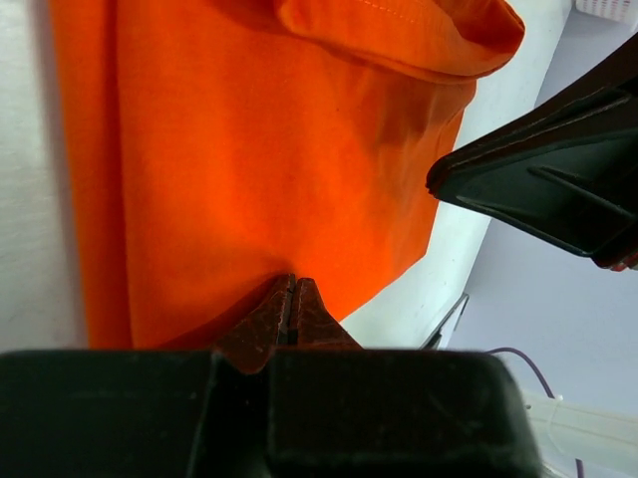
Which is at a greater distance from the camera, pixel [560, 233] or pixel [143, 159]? pixel [560, 233]
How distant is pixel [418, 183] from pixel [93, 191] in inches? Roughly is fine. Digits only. 7
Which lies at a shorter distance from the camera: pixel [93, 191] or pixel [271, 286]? pixel [93, 191]
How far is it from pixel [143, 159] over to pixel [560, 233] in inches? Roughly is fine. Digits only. 6
